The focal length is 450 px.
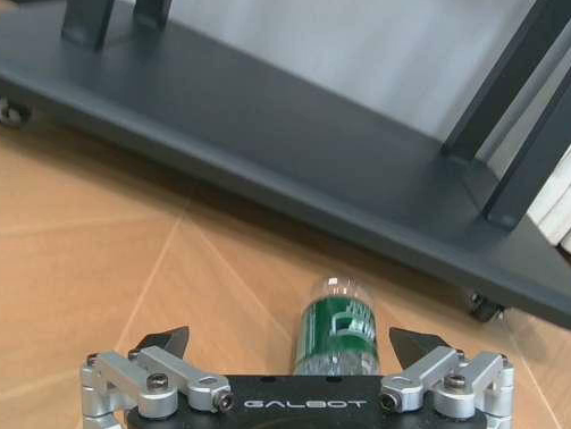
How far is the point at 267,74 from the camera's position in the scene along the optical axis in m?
0.687

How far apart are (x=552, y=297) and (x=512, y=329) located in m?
0.109

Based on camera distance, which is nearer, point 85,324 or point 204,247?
point 85,324

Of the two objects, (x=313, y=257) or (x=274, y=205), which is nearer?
(x=274, y=205)

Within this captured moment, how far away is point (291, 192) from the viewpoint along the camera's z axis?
0.402 metres

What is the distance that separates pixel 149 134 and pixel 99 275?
129mm

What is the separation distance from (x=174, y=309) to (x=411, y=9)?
0.646 meters

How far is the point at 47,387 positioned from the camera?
0.810ft

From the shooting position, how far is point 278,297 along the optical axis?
40.0 cm

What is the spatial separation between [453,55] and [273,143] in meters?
0.474

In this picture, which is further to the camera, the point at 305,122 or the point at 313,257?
the point at 305,122

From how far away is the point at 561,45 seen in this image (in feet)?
2.223

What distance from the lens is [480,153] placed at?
2.576 feet

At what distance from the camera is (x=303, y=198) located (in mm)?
403

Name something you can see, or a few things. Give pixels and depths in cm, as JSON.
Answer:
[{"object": "green bottle", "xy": [338, 327], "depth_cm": 30.9}]

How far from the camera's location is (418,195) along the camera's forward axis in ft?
1.683

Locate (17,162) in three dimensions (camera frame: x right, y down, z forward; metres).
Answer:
(-0.249, -0.048, 0.404)

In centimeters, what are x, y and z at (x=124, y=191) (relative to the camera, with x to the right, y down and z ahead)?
(-16.0, -2.3, 43.5)
